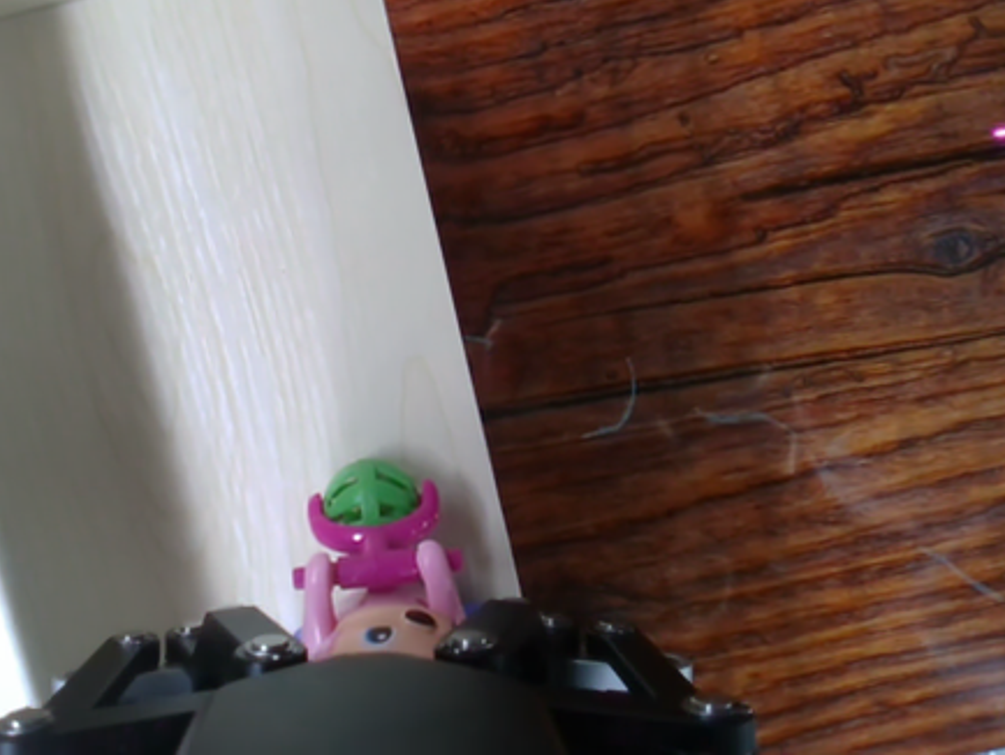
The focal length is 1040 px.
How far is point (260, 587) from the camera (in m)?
0.310
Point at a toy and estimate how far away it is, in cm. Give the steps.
Position in the image: (376, 515)
Opposite edges: (308, 561), (459, 557)
Apparent span = √((459 - 308)² + (561 - 557)²) = 151 px
Physical span ≈ 3.9 cm
Distance = focal length · physical span / apparent span = 1040 · 3.9 / 151 = 26.9 cm
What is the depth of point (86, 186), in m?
0.296
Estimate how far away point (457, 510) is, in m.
0.307
